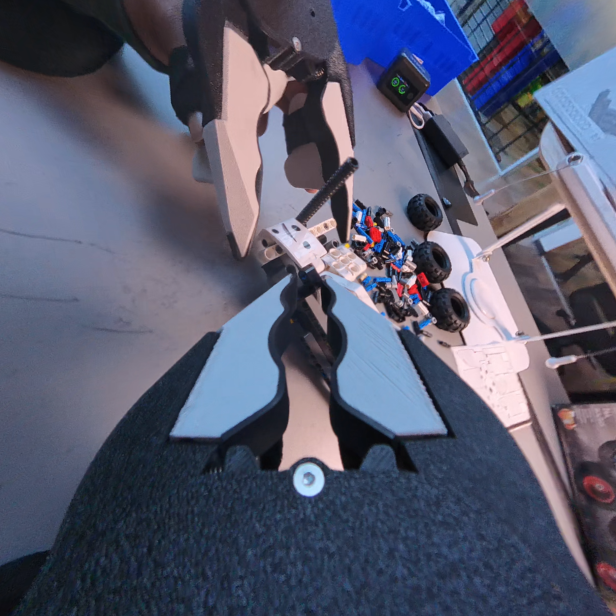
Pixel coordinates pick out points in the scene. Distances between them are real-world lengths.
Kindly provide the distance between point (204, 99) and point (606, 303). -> Best guess: 2484 mm.
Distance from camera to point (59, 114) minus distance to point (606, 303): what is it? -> Something like -1499 mm.
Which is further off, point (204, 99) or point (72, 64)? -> I'd go with point (72, 64).
